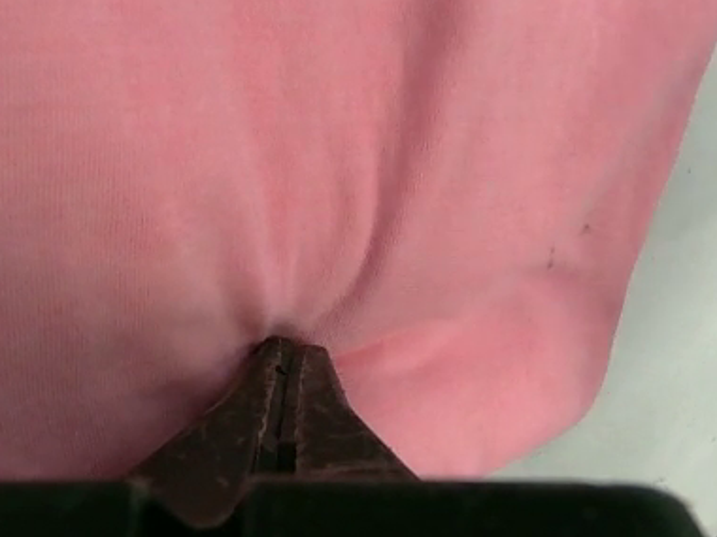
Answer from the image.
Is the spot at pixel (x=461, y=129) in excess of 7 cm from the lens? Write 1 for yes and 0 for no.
1

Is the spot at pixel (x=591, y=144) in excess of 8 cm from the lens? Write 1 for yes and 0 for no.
1

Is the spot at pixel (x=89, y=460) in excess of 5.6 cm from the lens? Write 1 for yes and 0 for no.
1

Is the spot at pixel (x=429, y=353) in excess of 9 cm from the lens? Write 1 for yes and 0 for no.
1

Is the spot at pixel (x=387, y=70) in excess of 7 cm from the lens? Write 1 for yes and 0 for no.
1

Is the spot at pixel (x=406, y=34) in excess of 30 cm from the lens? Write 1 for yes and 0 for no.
0

